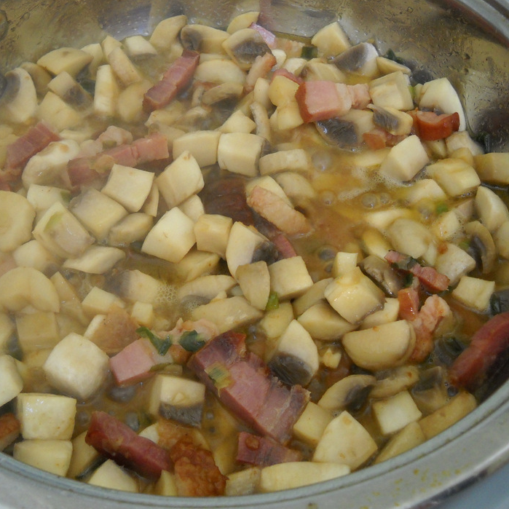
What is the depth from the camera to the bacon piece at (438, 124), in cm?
36.6
